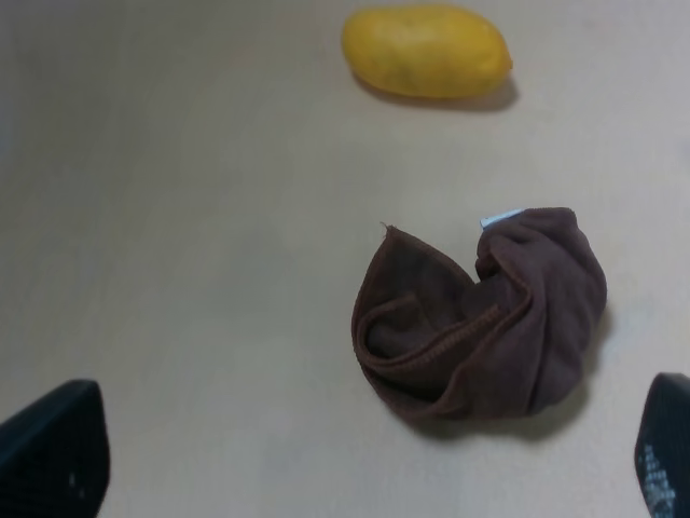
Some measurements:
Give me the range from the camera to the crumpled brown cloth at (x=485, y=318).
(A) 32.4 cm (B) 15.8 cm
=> A
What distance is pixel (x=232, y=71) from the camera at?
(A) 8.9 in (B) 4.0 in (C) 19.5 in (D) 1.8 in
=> C
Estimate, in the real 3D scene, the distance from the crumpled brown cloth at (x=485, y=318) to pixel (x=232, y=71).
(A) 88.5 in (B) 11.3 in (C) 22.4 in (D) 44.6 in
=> B
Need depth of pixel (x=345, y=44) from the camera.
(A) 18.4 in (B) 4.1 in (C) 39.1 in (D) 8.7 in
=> A
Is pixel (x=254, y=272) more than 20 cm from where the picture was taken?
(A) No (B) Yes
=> B
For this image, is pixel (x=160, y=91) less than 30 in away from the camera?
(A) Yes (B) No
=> A
